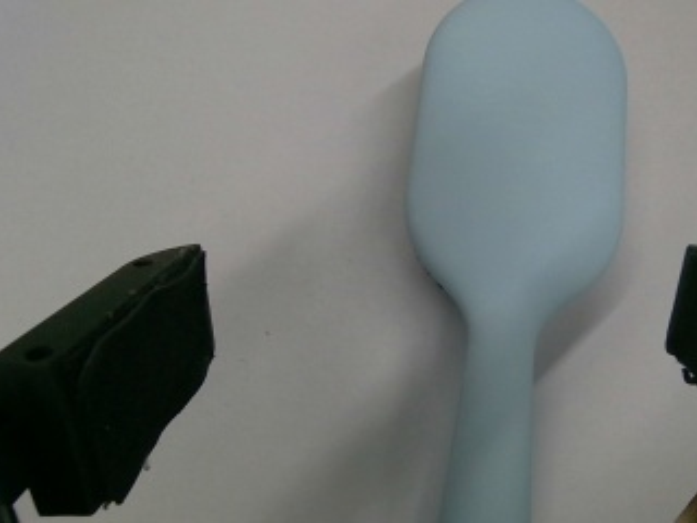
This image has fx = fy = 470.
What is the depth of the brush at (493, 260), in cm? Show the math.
True span ≈ 5.9 cm
Opposite edges: (421, 259), (608, 264)
Span in pixels = √((608 − 421)² + (264 − 259)²) = 187 px
Depth = focal length × true span / span in pixels = 470 × 5.9 / 187 = 14.8 cm
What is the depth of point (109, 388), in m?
0.064
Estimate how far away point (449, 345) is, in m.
0.170
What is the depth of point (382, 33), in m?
0.216
